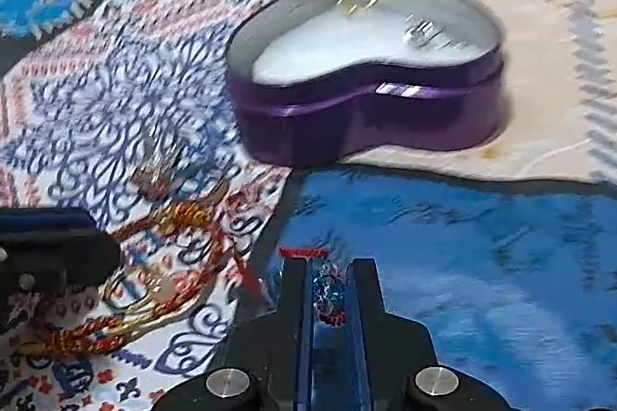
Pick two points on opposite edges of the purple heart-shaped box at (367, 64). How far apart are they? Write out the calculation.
Actual size ~ 9.2 cm
Edges: (226, 81), (501, 49)
Apparent size = sqrt((501 - 226)**2 + (81 - 49)**2) = 277 px
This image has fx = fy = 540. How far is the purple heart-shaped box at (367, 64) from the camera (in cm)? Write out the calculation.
Distance from the camera = focal length * actual size / apparent size = 540 * 9.2 / 277 = 17.9 cm
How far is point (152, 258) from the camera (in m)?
0.167
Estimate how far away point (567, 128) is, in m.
0.179
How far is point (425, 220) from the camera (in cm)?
15.7
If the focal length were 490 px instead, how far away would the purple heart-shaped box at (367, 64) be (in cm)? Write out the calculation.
Distance from the camera = focal length * actual size / apparent size = 490 * 9.2 / 277 = 16.3 cm
